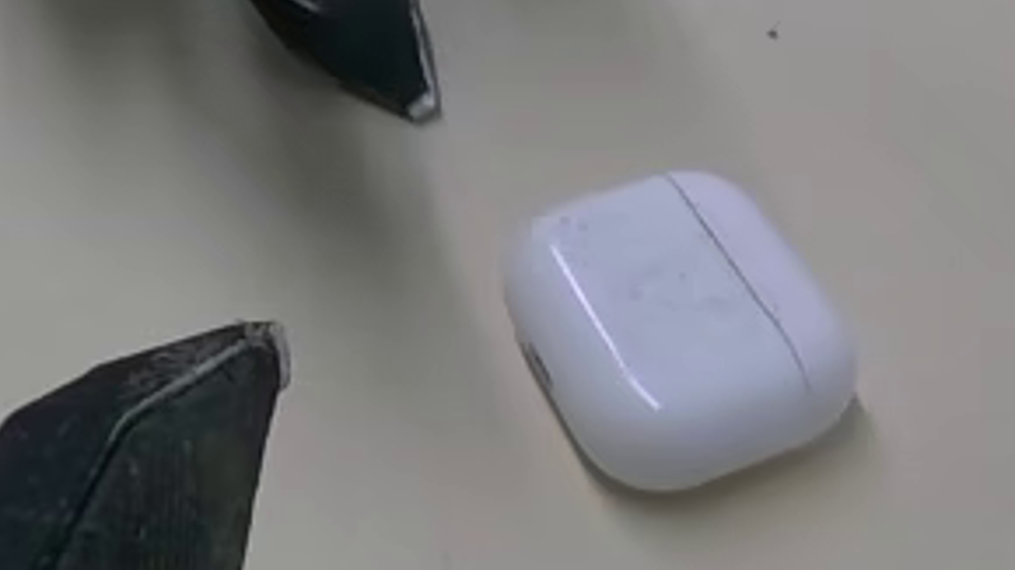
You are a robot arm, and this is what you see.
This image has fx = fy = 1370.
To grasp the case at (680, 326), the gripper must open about 4.7 centimetres.
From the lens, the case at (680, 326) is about 21.6 centimetres away.
